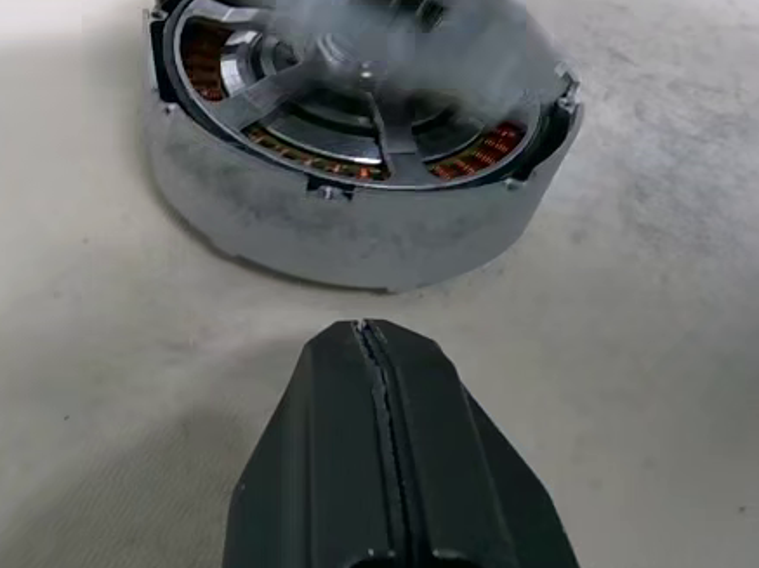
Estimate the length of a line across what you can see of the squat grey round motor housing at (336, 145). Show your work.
Actual size ~ 8.1 cm
Edge pixels: (146, 85), (534, 208)
Apparent size = sqrt((534 - 146)**2 + (208 - 85)**2) = 407 px
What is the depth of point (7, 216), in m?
0.139
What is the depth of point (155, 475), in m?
0.107
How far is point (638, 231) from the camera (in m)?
0.162
